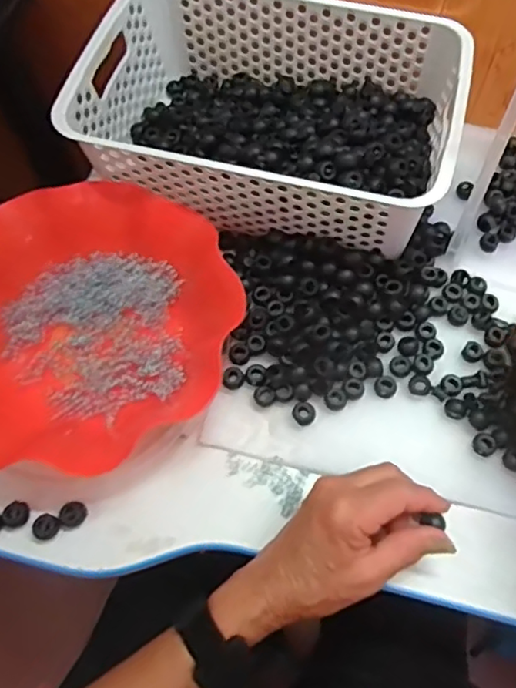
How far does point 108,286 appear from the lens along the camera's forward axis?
0.52 metres

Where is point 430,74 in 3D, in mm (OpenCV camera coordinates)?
(160, -250, 535)

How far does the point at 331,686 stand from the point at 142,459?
253 mm

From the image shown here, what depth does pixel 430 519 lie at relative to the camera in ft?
1.38

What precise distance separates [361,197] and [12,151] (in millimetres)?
494

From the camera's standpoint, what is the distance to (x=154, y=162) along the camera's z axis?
1.558 ft

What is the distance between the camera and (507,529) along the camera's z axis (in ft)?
1.48

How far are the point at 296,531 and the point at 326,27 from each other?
0.43 m

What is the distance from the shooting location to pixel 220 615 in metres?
0.41

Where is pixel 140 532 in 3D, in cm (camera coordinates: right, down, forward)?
(-8.4, 13.5, 46.5)

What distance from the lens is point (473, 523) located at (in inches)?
17.91

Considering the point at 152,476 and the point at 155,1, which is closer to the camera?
the point at 152,476

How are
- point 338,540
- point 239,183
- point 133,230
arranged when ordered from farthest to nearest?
1. point 133,230
2. point 239,183
3. point 338,540

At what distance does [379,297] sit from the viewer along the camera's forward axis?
502 mm

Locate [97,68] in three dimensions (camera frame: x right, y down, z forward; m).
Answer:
(-0.135, -0.233, 0.511)

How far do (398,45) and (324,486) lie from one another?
39.5 centimetres

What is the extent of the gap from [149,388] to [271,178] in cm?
19.0

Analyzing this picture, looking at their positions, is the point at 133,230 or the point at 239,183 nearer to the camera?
the point at 239,183

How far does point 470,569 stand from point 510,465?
0.08 m

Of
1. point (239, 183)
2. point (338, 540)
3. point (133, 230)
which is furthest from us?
point (133, 230)

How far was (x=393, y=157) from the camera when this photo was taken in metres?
0.47

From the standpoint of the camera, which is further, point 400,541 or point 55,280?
point 55,280

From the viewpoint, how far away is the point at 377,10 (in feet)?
1.67
